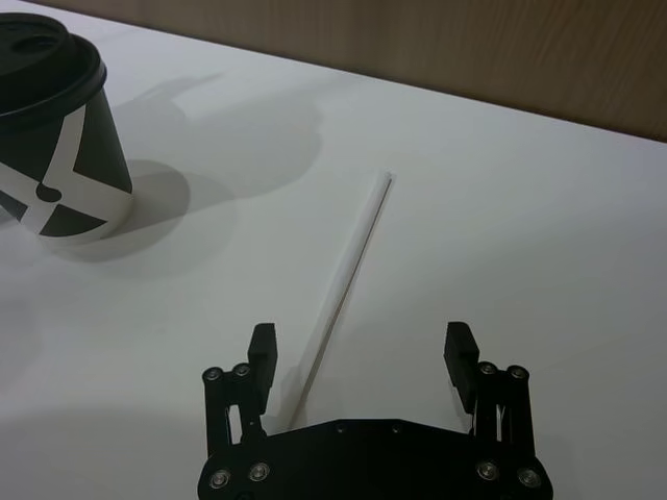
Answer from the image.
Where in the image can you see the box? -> This photo doesn't show any box.
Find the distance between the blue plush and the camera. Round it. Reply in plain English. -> I'd need a view that shows the blue plush, and this one doesn't.
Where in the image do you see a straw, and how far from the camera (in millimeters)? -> (349, 260), 245 millimetres
